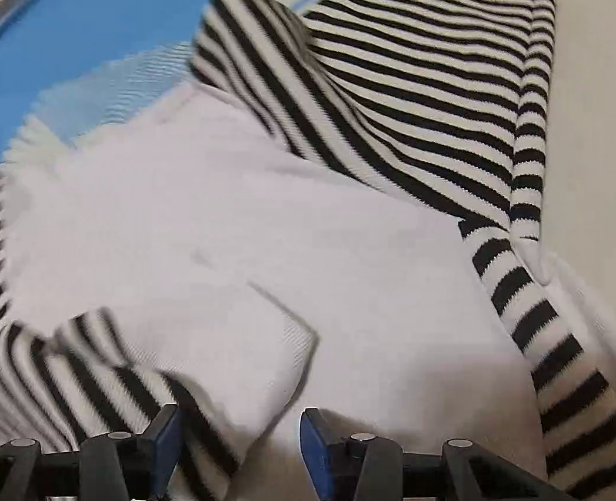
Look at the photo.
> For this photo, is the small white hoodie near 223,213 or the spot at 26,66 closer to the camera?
The small white hoodie near 223,213
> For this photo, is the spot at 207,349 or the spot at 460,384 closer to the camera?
The spot at 460,384
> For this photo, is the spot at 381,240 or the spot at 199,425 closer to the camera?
The spot at 199,425
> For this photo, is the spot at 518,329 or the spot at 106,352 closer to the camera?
The spot at 518,329
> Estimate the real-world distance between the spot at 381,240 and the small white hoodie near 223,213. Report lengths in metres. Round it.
0.08 meters
